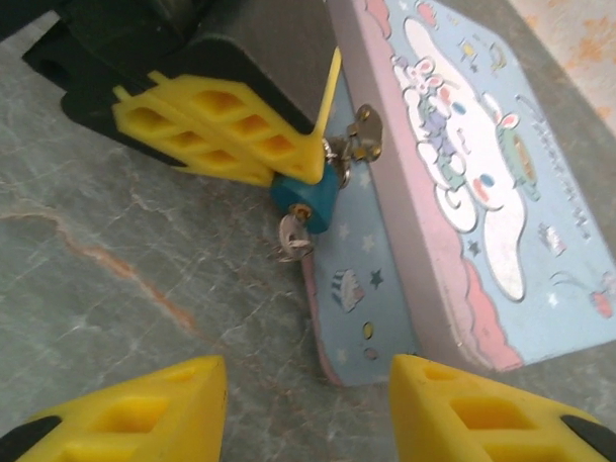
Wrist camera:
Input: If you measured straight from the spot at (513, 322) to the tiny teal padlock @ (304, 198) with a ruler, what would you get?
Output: Roughly 8.2 cm
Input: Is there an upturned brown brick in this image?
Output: No
